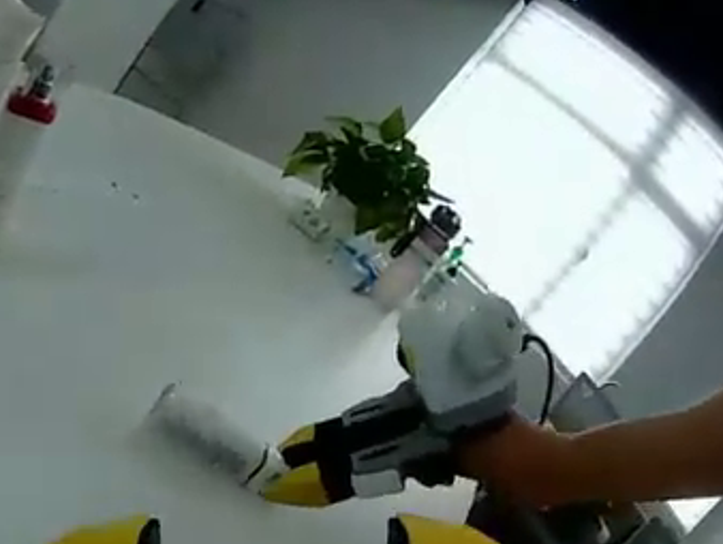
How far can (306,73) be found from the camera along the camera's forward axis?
2.72 m

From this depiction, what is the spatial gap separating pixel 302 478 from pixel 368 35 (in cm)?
288.2

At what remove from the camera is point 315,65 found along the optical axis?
2711mm

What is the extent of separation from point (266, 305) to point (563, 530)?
1.48 m

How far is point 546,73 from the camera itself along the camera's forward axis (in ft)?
7.73

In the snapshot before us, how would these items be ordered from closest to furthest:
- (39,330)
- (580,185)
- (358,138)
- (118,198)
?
(39,330) < (118,198) < (358,138) < (580,185)

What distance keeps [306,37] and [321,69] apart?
29.2 centimetres

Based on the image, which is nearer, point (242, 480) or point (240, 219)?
point (242, 480)

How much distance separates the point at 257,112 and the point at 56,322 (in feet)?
9.14

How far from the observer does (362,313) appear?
858 millimetres

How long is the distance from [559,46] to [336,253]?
2.30 m

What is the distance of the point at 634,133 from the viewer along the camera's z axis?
2.19 m

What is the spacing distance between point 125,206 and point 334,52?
8.369 ft

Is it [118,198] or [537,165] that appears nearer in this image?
[118,198]

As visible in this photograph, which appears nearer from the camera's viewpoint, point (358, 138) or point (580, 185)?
point (358, 138)

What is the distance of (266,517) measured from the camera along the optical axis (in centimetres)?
27.7

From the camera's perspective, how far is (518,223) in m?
2.38

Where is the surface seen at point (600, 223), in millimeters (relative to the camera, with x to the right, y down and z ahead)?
(1329, -284, 2243)

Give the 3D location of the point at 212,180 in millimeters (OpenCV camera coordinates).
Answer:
(-305, -195, 902)

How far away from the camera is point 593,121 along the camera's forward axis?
227.1 cm

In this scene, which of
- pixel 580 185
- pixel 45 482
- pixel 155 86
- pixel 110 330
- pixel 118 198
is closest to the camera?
pixel 45 482

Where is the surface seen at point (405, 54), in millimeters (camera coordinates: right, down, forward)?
(321, -1332, 2566)

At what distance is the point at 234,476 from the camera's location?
0.28 meters
